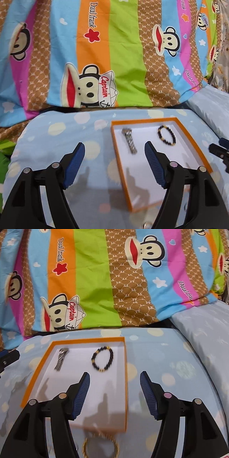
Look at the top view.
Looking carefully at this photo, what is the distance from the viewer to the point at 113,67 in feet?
1.26

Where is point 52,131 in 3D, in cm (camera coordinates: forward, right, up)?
(25.0, -16.3, -4.4)

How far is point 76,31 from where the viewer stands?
29.8 cm

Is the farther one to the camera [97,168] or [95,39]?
[95,39]

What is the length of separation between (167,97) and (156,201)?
0.39 m

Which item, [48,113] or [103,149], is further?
[48,113]

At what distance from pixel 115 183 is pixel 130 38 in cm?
50.6

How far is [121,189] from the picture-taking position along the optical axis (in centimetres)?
16.1

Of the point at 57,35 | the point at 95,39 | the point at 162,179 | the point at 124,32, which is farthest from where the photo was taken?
the point at 124,32

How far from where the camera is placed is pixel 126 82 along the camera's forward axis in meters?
0.42

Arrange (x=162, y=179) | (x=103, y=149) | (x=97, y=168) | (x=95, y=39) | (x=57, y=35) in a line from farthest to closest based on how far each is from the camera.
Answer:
1. (x=95, y=39)
2. (x=57, y=35)
3. (x=103, y=149)
4. (x=97, y=168)
5. (x=162, y=179)

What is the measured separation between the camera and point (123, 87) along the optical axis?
0.42 metres

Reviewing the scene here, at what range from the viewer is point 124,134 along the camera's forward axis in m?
0.27

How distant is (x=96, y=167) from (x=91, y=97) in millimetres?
241

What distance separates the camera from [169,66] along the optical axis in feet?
1.50

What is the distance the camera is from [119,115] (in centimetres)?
32.7

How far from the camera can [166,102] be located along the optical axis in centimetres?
43.6

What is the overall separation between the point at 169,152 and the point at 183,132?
3.27 inches

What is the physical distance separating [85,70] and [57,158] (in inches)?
11.54

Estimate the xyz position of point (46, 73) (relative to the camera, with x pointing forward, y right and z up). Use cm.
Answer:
(34.2, -26.6, 16.0)

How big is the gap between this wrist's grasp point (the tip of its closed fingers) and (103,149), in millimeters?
111

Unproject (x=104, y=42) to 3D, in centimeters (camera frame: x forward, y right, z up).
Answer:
(35.8, -4.0, 28.2)

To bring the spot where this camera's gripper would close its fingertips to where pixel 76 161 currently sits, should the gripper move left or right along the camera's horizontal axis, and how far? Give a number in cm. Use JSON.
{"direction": "left", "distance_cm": 3.3}

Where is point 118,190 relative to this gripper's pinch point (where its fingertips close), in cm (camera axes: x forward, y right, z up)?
(2.9, 0.8, -10.2)

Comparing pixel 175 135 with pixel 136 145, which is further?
pixel 175 135

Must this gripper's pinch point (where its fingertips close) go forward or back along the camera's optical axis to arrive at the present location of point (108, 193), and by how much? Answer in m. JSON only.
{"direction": "forward", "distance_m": 0.024}

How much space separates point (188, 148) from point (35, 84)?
1.861ft
